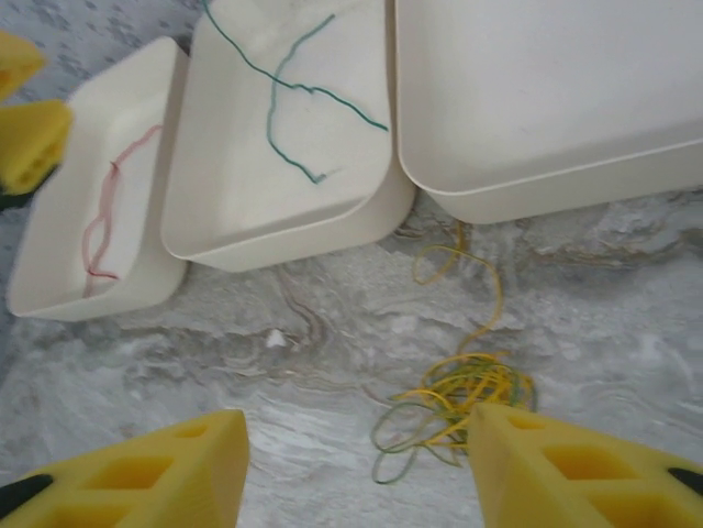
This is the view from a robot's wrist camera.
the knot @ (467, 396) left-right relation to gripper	Right.
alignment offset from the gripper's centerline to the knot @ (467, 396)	3.2 in right, 5.7 in down.
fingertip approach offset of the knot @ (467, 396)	6.6 in.
